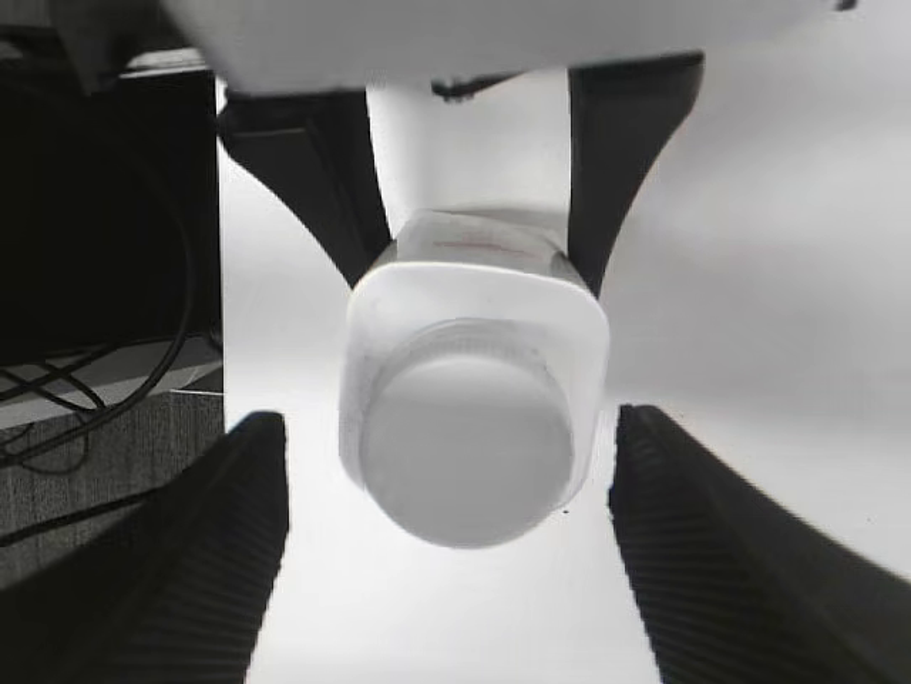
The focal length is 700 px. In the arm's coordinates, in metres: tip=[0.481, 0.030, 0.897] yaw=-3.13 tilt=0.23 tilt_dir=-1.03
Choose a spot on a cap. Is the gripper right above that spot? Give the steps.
Cap: at (463, 448)
Going straight down, the gripper lands at: (453, 456)
Error right in the image ≈ 0.001 m
Error up in the image ≈ 0.002 m
Image right, in the arm's axes = (cos(yaw), sin(yaw)) = (cos(-3.13), sin(-3.13)) = (-1.000, -0.012)
Image up, in the arm's axes = (-sin(yaw), cos(yaw)) = (0.012, -1.000)
Move = error right × image right + error up × image up = 0.001 × (-1.000, -0.012) + 0.002 × (0.012, -1.000) = (-0.001, -0.002) m
New position = tip + move = (0.481, 0.030) + (-0.001, -0.002) = (0.480, 0.028) m
Distance to move = √((-0.001)² + (-0.002)²) = 0.002 m
Lined up (within 0.02 m)? 0.002 < 0.02, so yes
